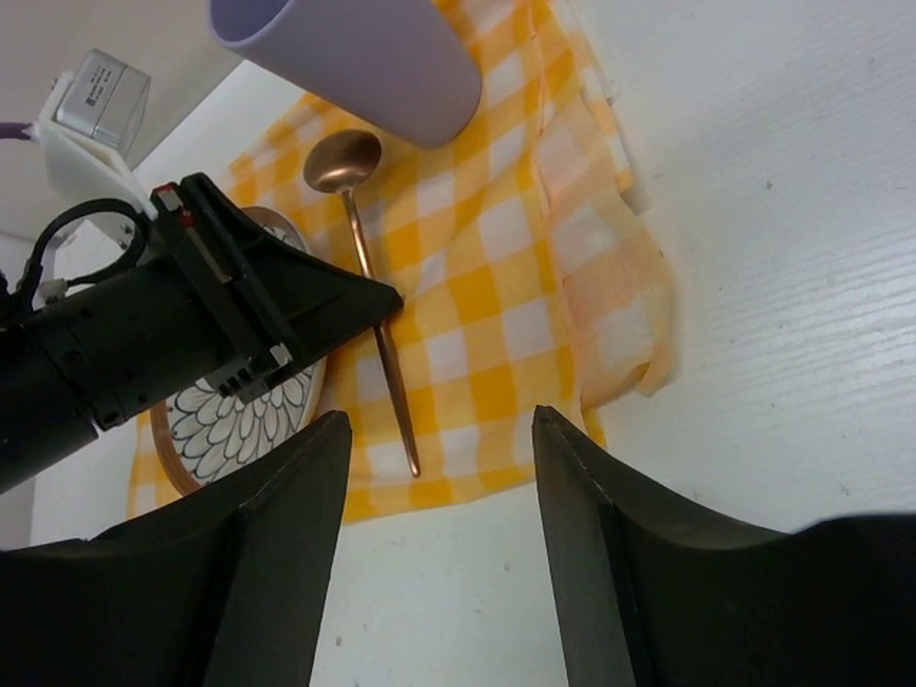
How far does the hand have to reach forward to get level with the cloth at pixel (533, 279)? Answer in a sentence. The cloth at pixel (533, 279) lies ahead of the gripper tips, along the gripper axis, by 11.2 centimetres.
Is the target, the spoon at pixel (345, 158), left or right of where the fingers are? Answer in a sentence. To bring the tool in line with the spoon at pixel (345, 158), nudge it left.
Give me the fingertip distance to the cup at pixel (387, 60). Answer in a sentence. The distance from the fingertips to the cup at pixel (387, 60) is 19.2 centimetres.
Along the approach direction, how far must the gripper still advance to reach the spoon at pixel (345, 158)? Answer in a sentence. In the gripper's forward direction, the gap from the tips to the spoon at pixel (345, 158) measures 21.1 centimetres.
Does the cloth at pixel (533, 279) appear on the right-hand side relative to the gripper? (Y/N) Y
